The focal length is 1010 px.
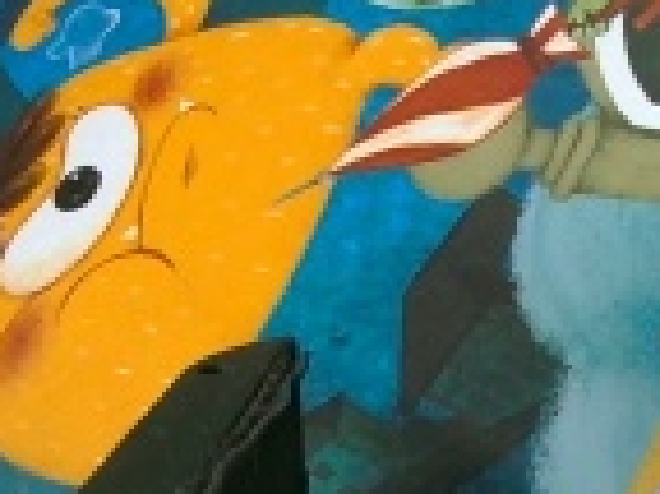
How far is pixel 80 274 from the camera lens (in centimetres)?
15.7

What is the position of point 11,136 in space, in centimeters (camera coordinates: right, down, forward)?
(-5.3, -1.9, 18.7)

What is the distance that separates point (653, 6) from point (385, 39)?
4.4cm

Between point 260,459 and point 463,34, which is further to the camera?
point 463,34

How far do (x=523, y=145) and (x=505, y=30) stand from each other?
0.027 metres

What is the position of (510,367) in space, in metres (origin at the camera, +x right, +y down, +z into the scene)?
(0.020, 0.013, 0.107)

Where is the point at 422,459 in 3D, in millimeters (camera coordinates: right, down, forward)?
(10, 22, 105)

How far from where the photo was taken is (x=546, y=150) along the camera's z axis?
0.420 ft

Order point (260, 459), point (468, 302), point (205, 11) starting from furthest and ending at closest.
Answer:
point (205, 11) → point (468, 302) → point (260, 459)

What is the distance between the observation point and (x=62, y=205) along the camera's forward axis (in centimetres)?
17.1

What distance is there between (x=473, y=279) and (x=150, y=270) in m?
0.053

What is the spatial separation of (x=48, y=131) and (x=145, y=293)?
0.050m

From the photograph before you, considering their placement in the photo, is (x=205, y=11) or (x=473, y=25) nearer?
(x=473, y=25)

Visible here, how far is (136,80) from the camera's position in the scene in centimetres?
18.2

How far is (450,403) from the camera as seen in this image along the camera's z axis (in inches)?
4.24

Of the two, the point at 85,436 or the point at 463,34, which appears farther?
the point at 463,34

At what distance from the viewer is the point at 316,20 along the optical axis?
0.173 metres

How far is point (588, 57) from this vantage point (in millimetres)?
137

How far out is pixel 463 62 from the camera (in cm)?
14.9

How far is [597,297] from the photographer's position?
10.7cm

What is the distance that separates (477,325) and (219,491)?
47 mm

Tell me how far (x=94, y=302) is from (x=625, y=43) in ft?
0.272

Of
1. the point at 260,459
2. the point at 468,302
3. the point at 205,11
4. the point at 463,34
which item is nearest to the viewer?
the point at 260,459
